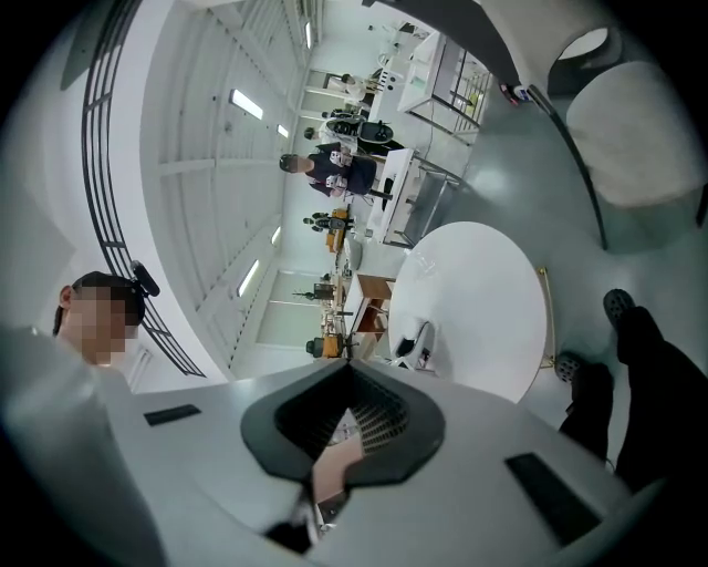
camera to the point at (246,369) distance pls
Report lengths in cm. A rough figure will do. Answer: 338
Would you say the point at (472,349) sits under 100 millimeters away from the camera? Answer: No.
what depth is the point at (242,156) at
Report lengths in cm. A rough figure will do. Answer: 247
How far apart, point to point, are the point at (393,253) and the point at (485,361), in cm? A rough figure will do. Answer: 257
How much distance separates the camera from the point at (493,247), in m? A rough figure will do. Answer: 0.26
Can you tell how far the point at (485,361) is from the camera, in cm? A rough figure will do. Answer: 24
